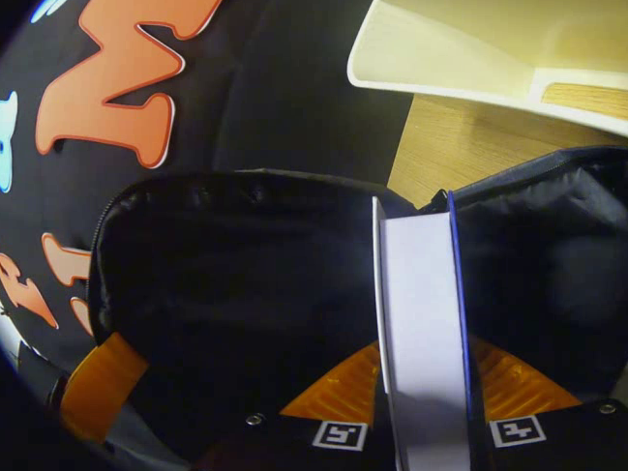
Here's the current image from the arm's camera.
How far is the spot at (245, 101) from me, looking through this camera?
About 43.9 centimeters.
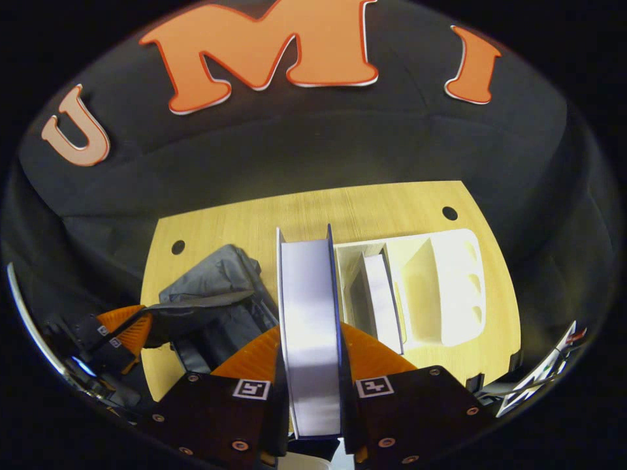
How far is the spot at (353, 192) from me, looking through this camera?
About 62.2 centimeters.
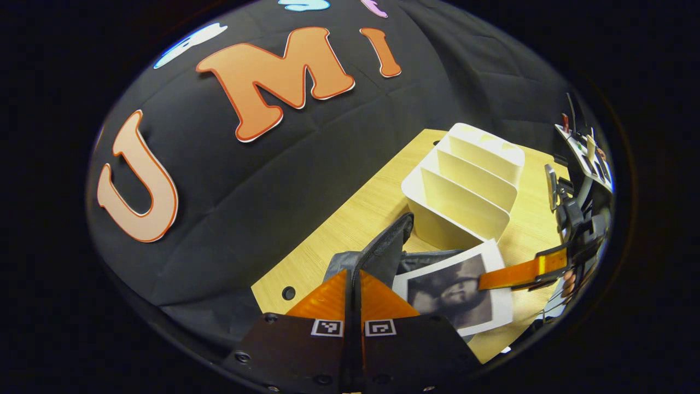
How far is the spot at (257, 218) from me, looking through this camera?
About 42.5 centimeters.
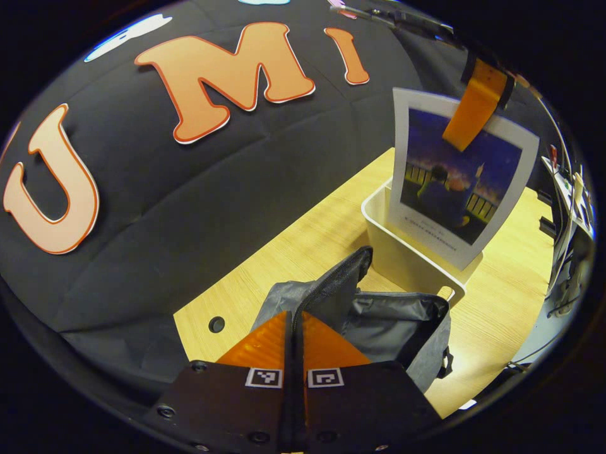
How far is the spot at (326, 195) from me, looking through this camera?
About 67.1 centimeters.
